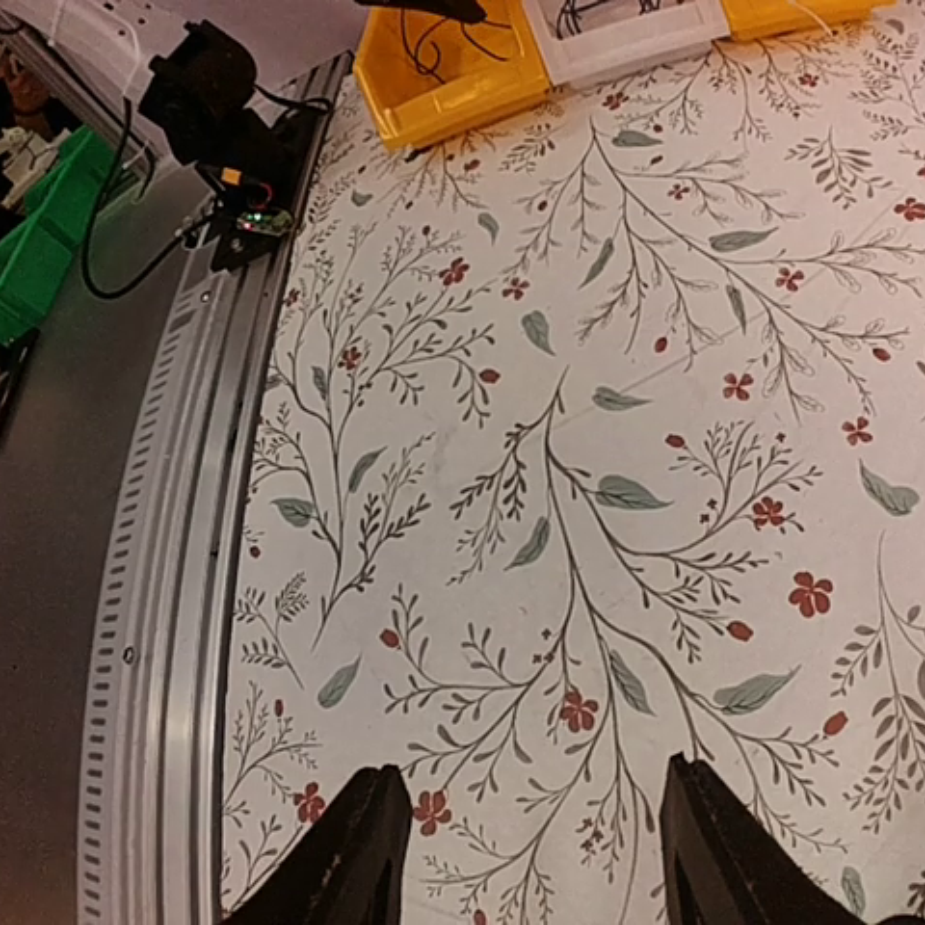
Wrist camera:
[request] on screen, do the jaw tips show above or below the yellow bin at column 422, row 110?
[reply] below
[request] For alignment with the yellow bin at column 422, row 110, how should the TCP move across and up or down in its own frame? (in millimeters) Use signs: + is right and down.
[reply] (-65, -129)
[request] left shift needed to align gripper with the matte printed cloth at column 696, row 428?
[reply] no
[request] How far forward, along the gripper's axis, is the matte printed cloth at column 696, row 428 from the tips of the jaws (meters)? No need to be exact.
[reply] 0.18
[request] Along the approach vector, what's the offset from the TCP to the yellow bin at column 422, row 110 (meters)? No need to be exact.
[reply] 0.39
